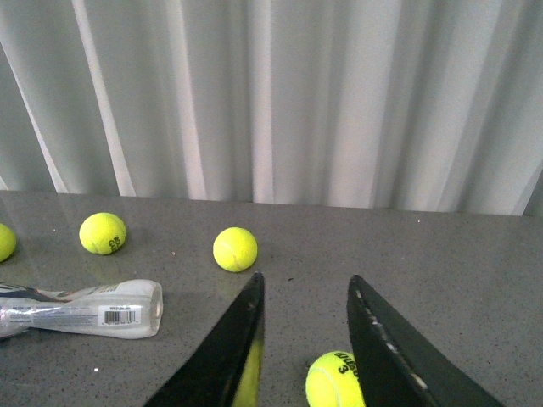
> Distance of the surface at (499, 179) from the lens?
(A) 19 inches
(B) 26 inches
(B)
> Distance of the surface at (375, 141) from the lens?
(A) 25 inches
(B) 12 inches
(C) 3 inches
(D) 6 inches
(A)
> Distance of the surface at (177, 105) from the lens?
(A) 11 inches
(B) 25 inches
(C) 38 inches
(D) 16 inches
(B)
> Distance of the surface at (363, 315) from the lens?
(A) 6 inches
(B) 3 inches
(B)
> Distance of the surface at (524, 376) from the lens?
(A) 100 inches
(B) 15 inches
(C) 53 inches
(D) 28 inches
(B)
